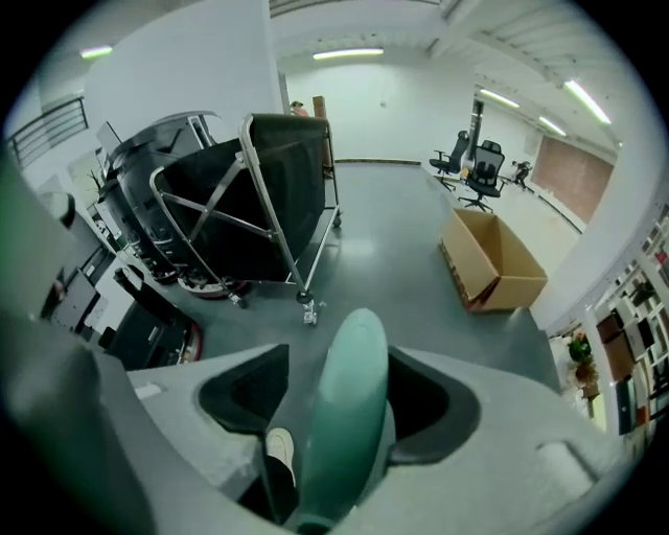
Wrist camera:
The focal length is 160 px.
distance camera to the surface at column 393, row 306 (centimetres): 79.4
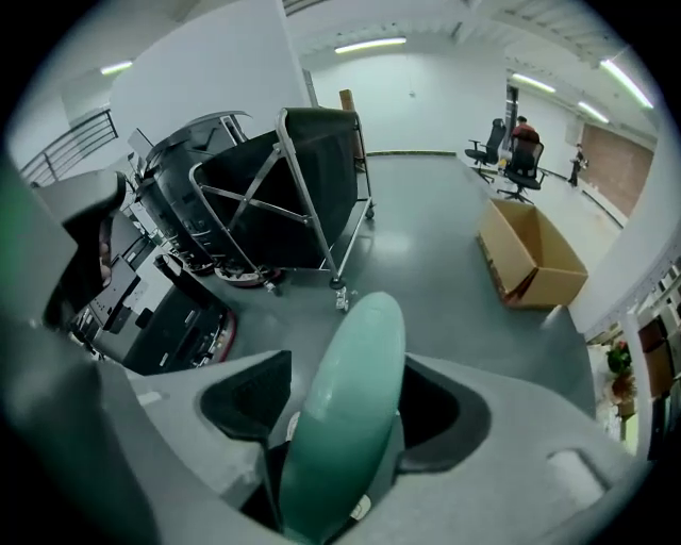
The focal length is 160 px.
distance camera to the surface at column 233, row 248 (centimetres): 83.7
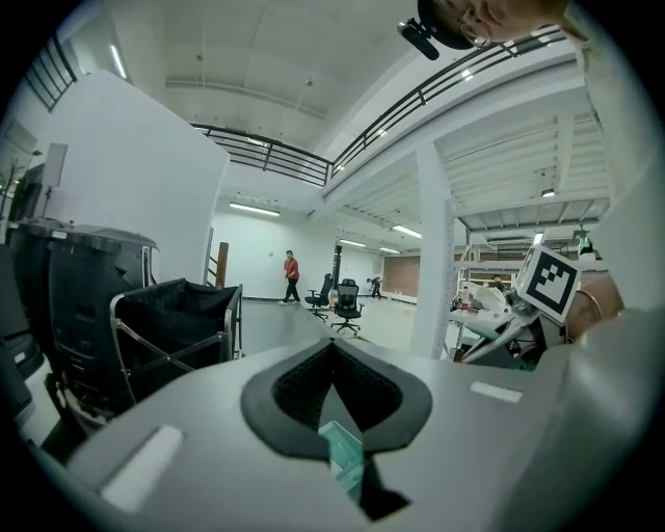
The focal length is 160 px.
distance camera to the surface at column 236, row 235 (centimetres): 352.3
